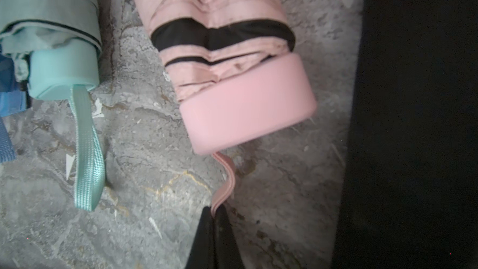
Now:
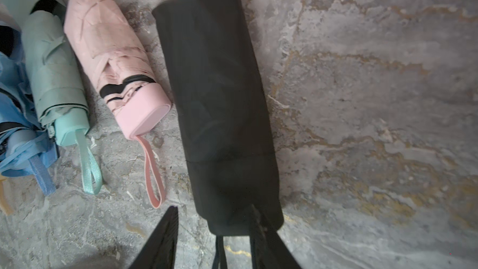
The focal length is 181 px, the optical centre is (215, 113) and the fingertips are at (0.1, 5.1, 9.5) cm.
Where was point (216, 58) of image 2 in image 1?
out of view
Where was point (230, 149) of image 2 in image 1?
out of view
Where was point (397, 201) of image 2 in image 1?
out of view
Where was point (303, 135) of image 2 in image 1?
out of view
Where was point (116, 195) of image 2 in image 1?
[128, 215]
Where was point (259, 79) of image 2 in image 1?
out of view
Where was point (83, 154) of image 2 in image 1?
[85, 139]
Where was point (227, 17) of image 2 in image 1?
out of view
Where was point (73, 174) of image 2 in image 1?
[50, 145]
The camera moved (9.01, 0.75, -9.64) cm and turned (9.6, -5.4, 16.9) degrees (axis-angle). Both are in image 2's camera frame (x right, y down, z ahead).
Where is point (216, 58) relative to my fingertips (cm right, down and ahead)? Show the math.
Same point in image 1: out of view, so can't triangulate
Depth: about 12.6 cm
Right of the camera: about 0.0 cm
Down from the camera: about -3.5 cm
Offset = (right, down, depth) - fingertips = (0.0, -3.5, 12.6) - (0.1, 5.1, 9.5) = (-0.1, -8.6, 3.1) cm
If I closed now, would that point be between the fingertips? no
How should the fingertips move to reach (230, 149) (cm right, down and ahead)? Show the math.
Same point in image 1: out of view, so can't triangulate
Depth: about 12.4 cm
Right of the camera: about 1.0 cm
Down from the camera: about 2.3 cm
Offset = (right, down, depth) - fingertips = (1.0, 2.3, 12.4) - (0.1, 5.1, 9.5) = (0.9, -2.8, 2.9) cm
If I closed now, would that point be between the fingertips? no
